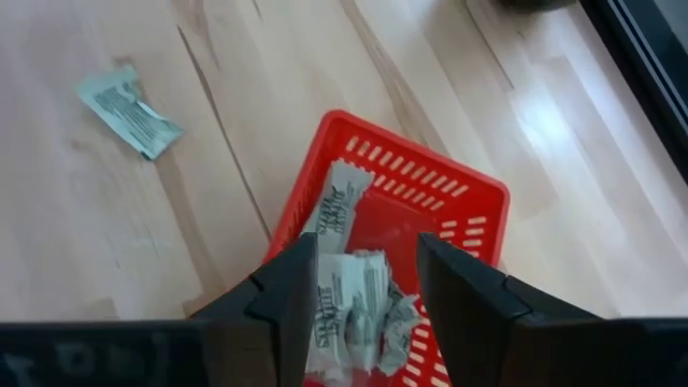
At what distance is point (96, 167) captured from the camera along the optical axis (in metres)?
0.194

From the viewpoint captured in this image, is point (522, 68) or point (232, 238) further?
point (522, 68)

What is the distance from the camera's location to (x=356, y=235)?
0.219 meters

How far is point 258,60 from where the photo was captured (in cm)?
23.5

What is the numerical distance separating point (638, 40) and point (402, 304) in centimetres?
33.7

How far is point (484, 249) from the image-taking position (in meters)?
0.188

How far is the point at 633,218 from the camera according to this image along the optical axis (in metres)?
0.285

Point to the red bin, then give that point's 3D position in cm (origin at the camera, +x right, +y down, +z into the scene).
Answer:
(452, 215), at (6.9, 1.5, 22.1)

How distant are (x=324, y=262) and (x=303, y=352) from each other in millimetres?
104

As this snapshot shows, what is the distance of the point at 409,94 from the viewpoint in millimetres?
259

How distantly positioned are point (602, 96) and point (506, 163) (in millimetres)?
133

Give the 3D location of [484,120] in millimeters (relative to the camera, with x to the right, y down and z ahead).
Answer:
(109, -55, 270)

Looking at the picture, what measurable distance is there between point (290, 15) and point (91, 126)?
147 millimetres

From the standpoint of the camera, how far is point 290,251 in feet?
0.296

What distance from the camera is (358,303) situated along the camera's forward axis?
0.191 metres

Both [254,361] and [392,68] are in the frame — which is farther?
[392,68]

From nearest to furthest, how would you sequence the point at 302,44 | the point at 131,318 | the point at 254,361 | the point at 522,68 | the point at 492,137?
the point at 254,361 → the point at 131,318 → the point at 302,44 → the point at 492,137 → the point at 522,68

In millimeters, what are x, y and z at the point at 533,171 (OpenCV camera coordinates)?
(148, -16, 270)
